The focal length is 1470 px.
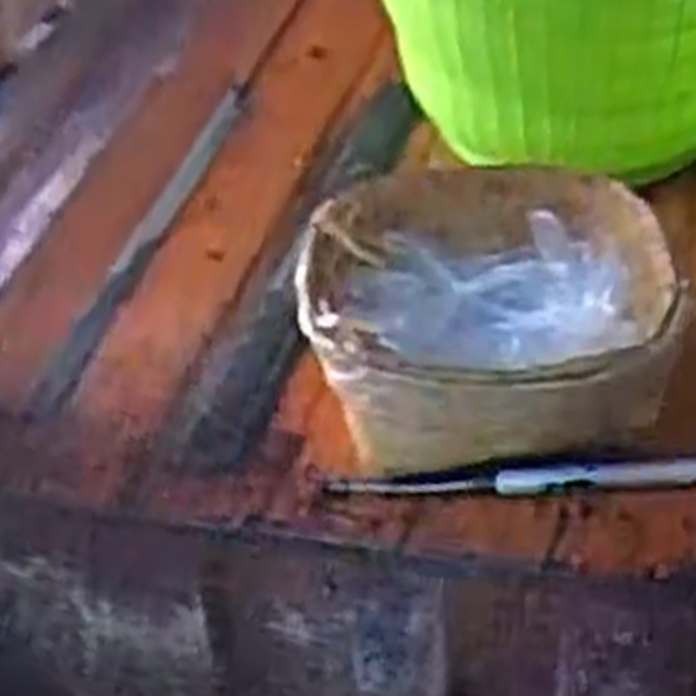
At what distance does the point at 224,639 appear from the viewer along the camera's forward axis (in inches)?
38.46

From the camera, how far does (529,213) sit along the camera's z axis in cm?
96.4

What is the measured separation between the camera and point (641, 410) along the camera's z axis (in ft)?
2.822

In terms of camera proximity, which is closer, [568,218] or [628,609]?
[628,609]

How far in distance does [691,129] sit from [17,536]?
0.566m

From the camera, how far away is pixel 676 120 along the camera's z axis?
107.2cm

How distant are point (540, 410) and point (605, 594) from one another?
118 mm

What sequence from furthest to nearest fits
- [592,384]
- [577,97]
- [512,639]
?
[577,97]
[512,639]
[592,384]

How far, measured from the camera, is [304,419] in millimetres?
911

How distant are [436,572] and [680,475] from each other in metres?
0.162

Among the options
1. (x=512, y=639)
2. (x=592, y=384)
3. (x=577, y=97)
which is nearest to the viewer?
(x=592, y=384)

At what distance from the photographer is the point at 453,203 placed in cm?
96.8

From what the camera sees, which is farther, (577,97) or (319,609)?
(577,97)

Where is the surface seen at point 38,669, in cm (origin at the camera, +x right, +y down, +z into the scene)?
(-21.9, 22.8, 105.3)

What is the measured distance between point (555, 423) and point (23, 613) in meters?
0.417

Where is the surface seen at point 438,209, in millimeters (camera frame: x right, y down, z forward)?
(59, -90, 969)

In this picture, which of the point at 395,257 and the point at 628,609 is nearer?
the point at 628,609

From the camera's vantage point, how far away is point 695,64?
101.9 centimetres

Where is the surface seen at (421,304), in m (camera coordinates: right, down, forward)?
(0.050, -0.029, 0.997)

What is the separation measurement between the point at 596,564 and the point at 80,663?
386mm

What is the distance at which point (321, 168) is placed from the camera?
1160mm

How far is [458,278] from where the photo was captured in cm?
99.0

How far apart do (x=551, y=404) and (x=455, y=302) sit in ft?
0.556
